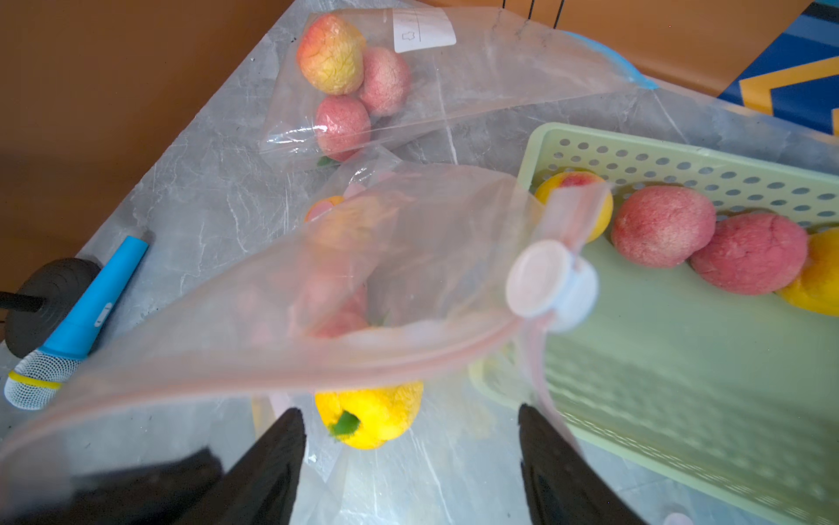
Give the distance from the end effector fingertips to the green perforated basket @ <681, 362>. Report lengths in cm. The distance from the fingertips to the green perforated basket @ <681, 362> is 27.7cm.
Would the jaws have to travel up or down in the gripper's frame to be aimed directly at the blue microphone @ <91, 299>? In the tool frame, pointing straight at the blue microphone @ <91, 299> requires the gripper to move down.
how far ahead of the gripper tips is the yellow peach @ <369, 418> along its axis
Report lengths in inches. The approach-axis offset between the TCP and the yellow peach @ <369, 418> is 1.5in.
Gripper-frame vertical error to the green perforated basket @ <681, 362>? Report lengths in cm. The up/down offset of the green perforated basket @ <681, 362> from the tool axis, in the tool frame, is 9.8cm down.
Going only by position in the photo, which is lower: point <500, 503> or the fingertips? In the photo, point <500, 503> appears lower than the fingertips.
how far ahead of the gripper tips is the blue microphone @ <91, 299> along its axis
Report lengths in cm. For the fingertips to be even with the blue microphone @ <91, 299>, the arm must advance 20.1cm.
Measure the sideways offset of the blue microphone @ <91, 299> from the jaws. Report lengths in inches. The TCP must translate sideways to align with the blue microphone @ <91, 299>, by 13.8in to the left.
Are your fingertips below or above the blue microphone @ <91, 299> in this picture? The fingertips appear below the blue microphone @ <91, 299> in the picture.
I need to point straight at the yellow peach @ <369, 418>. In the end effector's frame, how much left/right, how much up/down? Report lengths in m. The in-plane displacement from the gripper axis to the yellow peach @ <369, 418> amounts to 0.022m to the left and 0.051m down.
